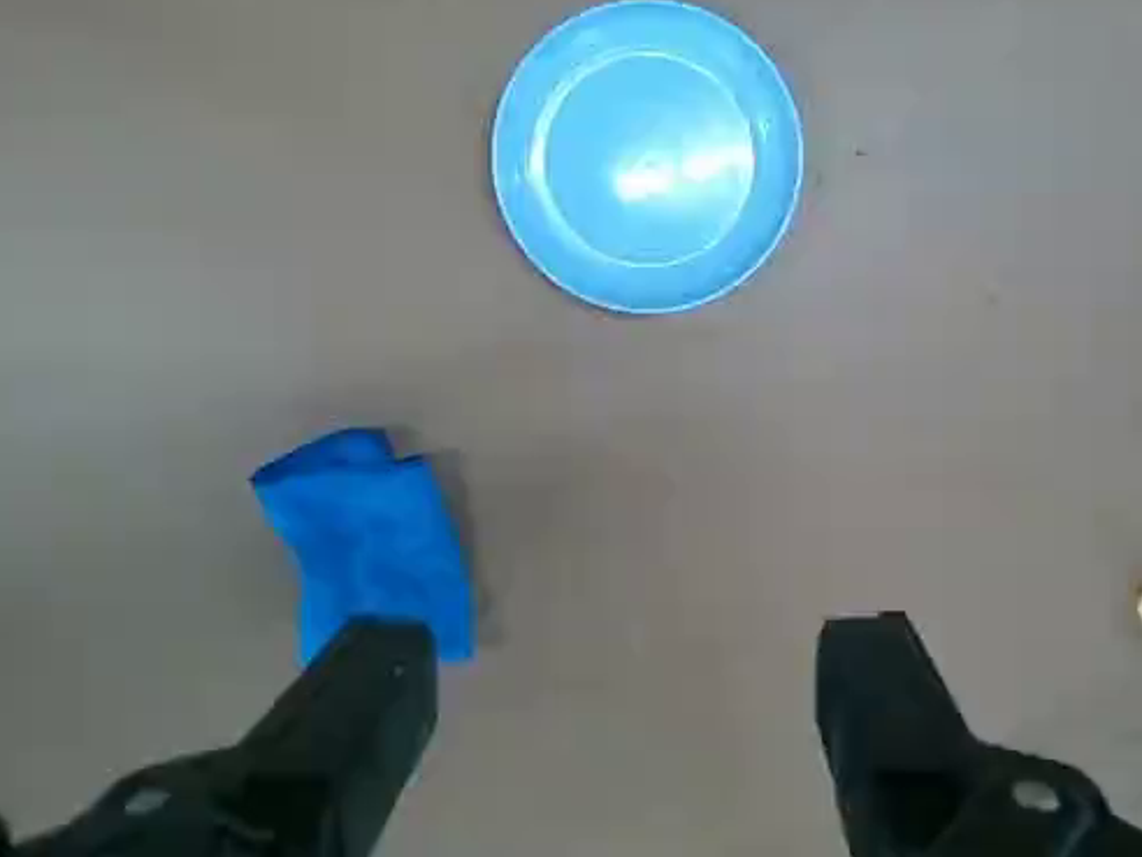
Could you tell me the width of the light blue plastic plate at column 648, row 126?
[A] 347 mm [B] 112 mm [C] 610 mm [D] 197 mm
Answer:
D
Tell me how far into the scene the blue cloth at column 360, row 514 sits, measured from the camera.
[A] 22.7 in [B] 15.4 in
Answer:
A
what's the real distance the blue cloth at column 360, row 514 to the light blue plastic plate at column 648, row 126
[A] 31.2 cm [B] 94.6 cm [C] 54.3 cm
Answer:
A
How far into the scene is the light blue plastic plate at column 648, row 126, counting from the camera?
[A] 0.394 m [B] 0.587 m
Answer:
B
